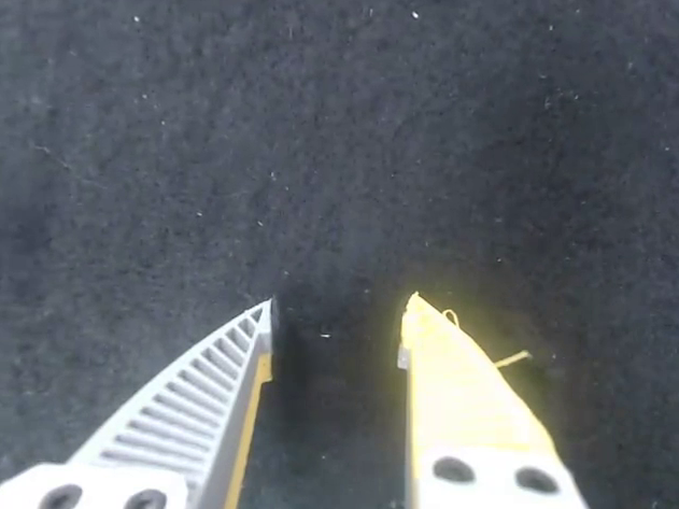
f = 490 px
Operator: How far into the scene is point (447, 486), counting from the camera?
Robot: 71 mm
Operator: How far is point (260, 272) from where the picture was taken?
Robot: 132 mm
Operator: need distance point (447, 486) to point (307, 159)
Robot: 90 mm
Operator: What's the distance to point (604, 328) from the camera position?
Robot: 142 mm
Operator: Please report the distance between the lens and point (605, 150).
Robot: 145 mm
